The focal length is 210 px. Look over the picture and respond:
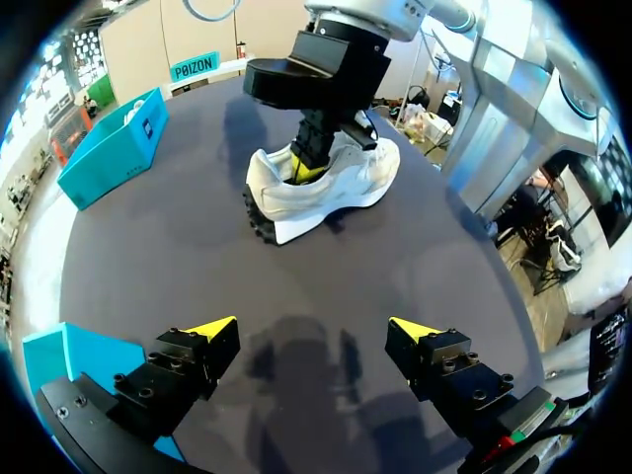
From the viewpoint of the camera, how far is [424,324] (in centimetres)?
24.0

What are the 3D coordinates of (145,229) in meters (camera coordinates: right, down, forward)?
(-0.308, -0.022, 0.289)

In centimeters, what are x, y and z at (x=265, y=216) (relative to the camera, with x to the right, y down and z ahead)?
(-6.4, -3.3, 26.7)

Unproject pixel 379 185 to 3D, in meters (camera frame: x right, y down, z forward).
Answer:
(0.103, -0.089, 0.309)

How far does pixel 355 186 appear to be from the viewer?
280 millimetres

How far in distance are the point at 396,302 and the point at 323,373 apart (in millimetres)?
131

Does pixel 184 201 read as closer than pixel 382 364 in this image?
No

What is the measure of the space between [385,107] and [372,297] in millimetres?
2827

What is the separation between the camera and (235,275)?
263 millimetres

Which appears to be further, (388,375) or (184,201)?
(184,201)

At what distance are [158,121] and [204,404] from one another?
28.42 inches

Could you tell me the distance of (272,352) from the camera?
0.713ft

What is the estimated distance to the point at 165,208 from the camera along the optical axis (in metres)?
0.314

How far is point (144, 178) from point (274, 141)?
1.075ft

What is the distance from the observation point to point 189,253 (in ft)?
0.898

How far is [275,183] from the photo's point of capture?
0.219 m

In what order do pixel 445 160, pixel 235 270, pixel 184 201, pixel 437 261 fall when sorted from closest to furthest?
pixel 235 270 → pixel 437 261 → pixel 184 201 → pixel 445 160

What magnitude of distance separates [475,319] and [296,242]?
1.015ft

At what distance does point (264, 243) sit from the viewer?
0.950 ft

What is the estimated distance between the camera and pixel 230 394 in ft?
0.604

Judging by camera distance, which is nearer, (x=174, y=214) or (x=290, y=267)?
(x=290, y=267)

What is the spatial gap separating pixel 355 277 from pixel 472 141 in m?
0.637

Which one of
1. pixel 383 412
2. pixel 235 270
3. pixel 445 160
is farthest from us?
pixel 445 160
